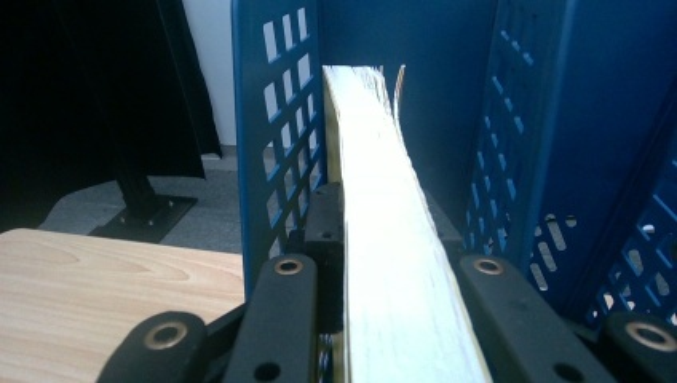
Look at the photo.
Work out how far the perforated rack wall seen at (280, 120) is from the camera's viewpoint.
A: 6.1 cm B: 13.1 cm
B
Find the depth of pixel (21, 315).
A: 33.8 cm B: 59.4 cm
A
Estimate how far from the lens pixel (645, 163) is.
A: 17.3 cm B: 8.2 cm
A
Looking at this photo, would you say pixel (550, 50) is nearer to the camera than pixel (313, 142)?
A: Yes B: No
A
